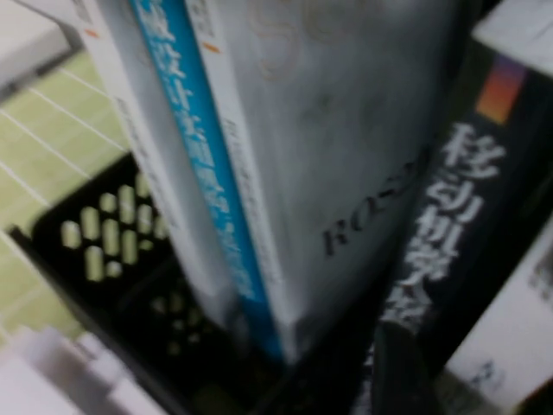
> Answer this for the image: the spot at x=81, y=221 closer to the camera than the spot at x=401, y=360? (Y/N)
N
> Find the distance between the spot at x=393, y=393 and the camera.
Around 83 mm
> Please report the distance between the lens and the spot at x=26, y=248.
Around 291 mm
> What's the length of the vector from the spot at x=81, y=221 to the spot at x=26, y=248?
Around 48 mm
